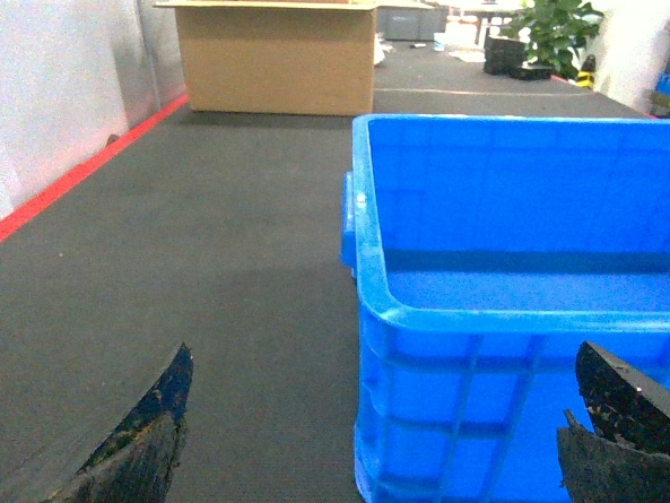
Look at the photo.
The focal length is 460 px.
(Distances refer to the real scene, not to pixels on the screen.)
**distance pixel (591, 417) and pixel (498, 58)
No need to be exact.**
190 centimetres

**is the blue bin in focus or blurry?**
In focus

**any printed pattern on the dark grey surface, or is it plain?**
Plain

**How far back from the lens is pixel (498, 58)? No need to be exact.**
173 centimetres

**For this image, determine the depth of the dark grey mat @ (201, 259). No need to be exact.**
55 centimetres

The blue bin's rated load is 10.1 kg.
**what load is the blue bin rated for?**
10.1 kg

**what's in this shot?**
An empty-looking blue plastic bin sits on a dark grey surface with a cardboard box and a green plant behind it, and black gripper fingers at the lower edges.

